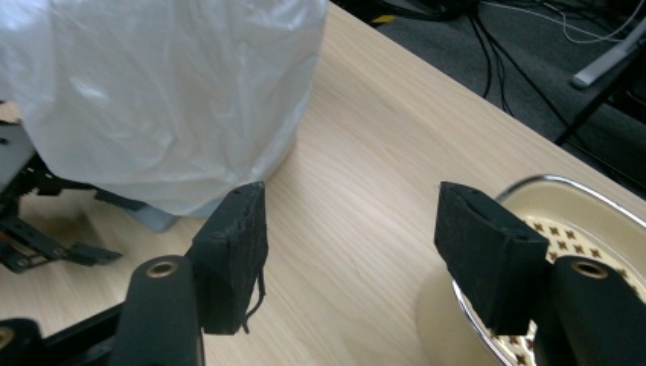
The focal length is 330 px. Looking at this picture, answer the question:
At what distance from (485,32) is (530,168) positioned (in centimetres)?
148.5

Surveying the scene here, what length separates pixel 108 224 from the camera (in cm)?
34.2

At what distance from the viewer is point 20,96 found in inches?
6.48

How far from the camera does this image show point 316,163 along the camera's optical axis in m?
0.391

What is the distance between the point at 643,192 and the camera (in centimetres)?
112.4

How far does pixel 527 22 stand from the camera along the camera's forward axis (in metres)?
1.651

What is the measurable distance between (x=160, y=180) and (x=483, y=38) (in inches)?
68.40

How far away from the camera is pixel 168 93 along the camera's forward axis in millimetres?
189

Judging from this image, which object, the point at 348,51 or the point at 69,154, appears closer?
the point at 69,154

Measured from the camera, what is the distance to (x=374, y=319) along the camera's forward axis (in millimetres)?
301

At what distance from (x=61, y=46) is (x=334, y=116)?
31.2 cm

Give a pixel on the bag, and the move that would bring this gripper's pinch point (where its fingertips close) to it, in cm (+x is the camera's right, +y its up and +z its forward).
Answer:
[168, 92], offset (-9.6, 6.0, 7.5)

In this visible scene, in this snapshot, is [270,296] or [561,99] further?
[561,99]

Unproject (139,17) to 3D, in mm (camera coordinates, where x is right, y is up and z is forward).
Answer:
(-86, 78, 155)

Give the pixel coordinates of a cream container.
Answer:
(561, 200)

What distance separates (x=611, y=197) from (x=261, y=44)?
0.426m

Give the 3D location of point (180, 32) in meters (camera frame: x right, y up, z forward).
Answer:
(-0.072, 0.077, 0.168)

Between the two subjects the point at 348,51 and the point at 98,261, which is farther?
the point at 348,51

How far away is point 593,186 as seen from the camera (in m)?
0.387
